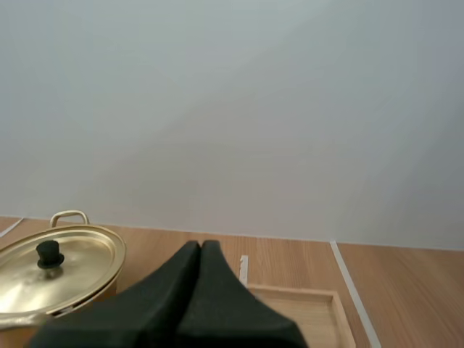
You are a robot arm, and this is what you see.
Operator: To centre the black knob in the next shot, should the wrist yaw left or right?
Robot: left
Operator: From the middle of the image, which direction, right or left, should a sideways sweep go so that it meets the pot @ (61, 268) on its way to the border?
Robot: left
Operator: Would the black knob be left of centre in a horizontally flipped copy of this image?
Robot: no
